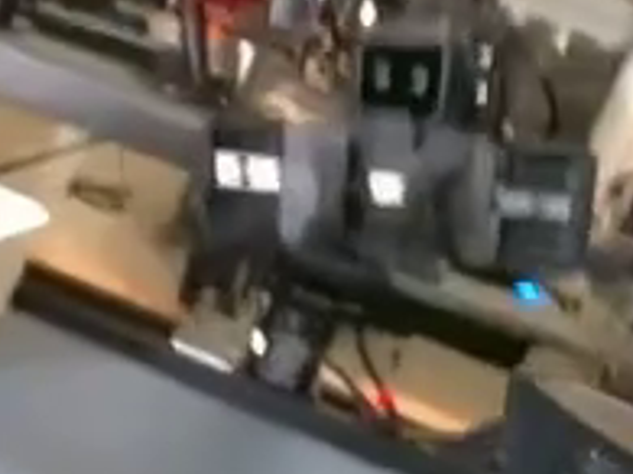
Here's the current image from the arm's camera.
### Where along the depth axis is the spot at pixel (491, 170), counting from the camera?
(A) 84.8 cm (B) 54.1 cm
B

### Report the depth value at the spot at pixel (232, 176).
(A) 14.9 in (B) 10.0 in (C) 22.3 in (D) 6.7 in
C

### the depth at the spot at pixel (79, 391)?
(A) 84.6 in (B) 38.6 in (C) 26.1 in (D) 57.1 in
C

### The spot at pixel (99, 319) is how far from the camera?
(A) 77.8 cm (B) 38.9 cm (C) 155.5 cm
A

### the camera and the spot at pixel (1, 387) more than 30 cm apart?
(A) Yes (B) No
A

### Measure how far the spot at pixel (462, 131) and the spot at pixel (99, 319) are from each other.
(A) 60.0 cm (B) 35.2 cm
B

